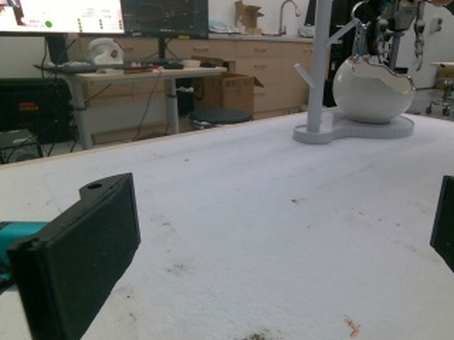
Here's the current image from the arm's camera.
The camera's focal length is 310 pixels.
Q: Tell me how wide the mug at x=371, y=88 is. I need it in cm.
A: My estimate is 13.0 cm.
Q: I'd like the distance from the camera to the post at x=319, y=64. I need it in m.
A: Looks like 0.429 m.
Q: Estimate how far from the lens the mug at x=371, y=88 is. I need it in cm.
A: About 48.3 cm from the camera.
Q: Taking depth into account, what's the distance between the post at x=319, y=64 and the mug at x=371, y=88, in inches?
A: 4.3 in
